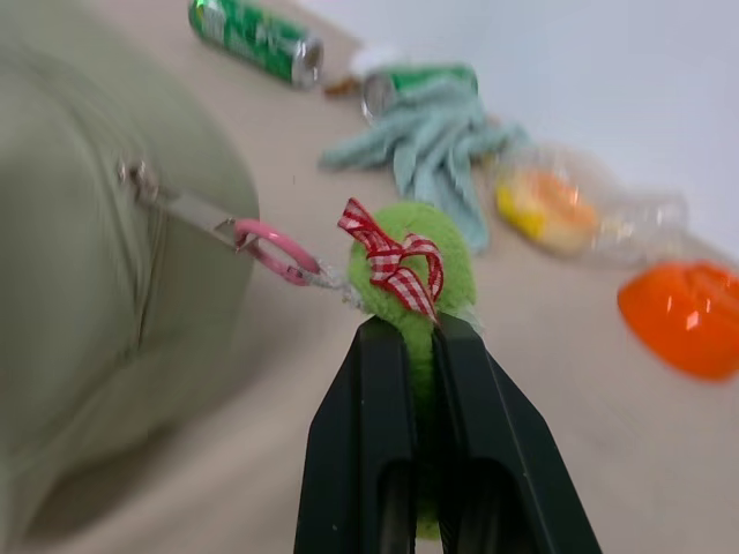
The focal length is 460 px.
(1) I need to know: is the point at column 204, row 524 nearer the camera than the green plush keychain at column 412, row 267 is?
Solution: No.
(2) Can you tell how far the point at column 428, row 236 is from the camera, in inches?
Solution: 3.7 in.
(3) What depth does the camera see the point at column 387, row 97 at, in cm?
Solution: 46.1 cm.
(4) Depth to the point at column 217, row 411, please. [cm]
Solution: 22.9 cm.
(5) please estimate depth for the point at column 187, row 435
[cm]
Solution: 21.6 cm.
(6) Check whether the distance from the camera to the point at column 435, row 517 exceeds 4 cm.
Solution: Yes.
